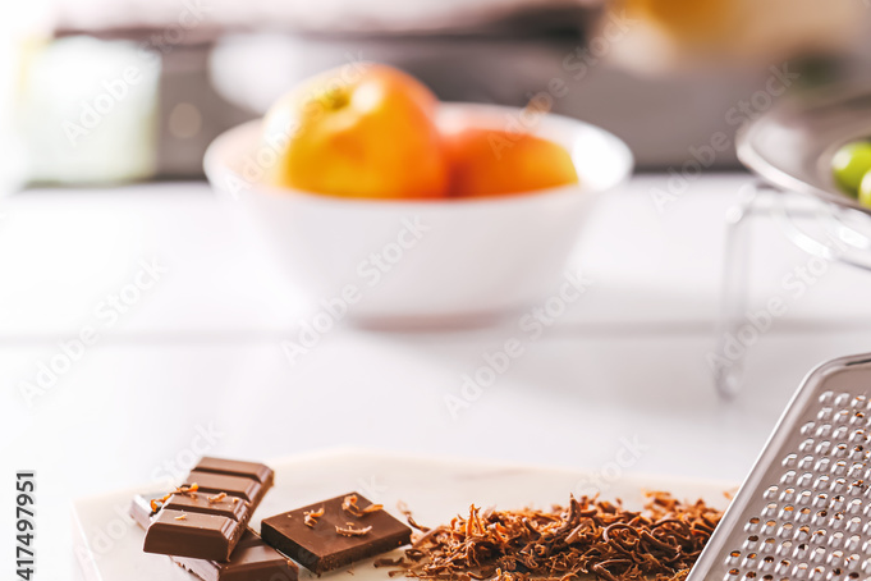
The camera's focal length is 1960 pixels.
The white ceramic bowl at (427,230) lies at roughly 89.0 centimeters from the camera.
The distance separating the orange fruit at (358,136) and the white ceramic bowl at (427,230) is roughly 5.7 centimeters.
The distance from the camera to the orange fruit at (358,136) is 90.3 centimeters.
